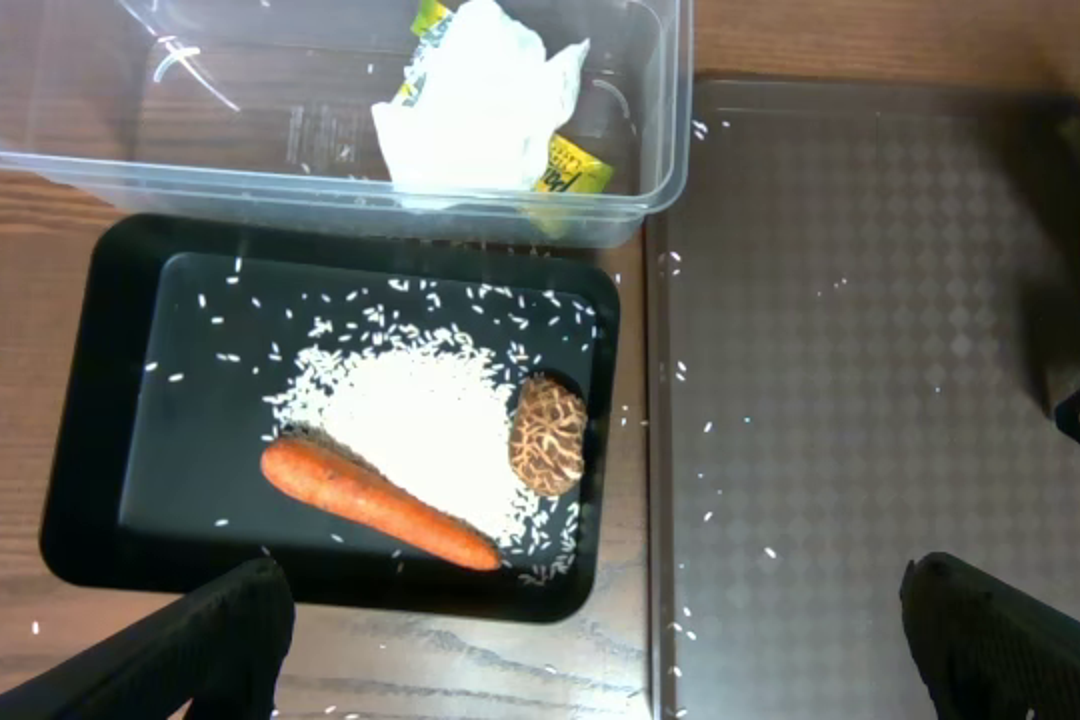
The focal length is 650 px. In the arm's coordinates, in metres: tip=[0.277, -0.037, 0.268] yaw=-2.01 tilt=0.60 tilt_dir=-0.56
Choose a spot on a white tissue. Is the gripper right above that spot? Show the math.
White tissue: at (463, 141)
Spot straight below the gripper: (554, 487)
Gap right in the picture: about -0.052 m
Gap up in the picture: about 0.181 m
Picture right, in the arm's axes = (cos(yaw), sin(yaw)) = (cos(-2.01), sin(-2.01)) = (-0.425, -0.905)
Picture up, in the arm's axes = (-sin(yaw), cos(yaw)) = (0.905, -0.425)
Move = gap right * picture right + gap up * picture up = -0.052 * (-0.425, -0.905) + 0.181 * (0.905, -0.425) = (0.186, -0.030) m
Target = tip + move = (0.277, -0.037) + (0.186, -0.030) = (0.463, -0.067) m
Distance to move = sqrt(0.186^2 + (-0.030)^2) = 0.188 m
Lined up (within 0.02 m)? 0.188 >= 0.02, so no
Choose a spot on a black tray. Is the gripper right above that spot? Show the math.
Black tray: at (157, 471)
Spot straight below the gripper: (554, 487)
Gap right in the picture: about -0.217 m
Gap up in the picture: about 0.005 m
Picture right, in the arm's axes = (cos(yaw), sin(yaw)) = (cos(-2.01), sin(-2.01)) = (-0.425, -0.905)
Picture up, in the arm's axes = (-sin(yaw), cos(yaw)) = (0.905, -0.425)
Move = gap right * picture right + gap up * picture up = -0.217 * (-0.425, -0.905) + 0.005 * (0.905, -0.425) = (0.097, 0.194) m
Target = tip + move = (0.277, -0.037) + (0.097, 0.194) = (0.374, 0.157) m
Distance to move = sqrt(0.097^2 + 0.194^2) = 0.217 m
Lined up (within 0.02 m)? 0.217 >= 0.02, so no
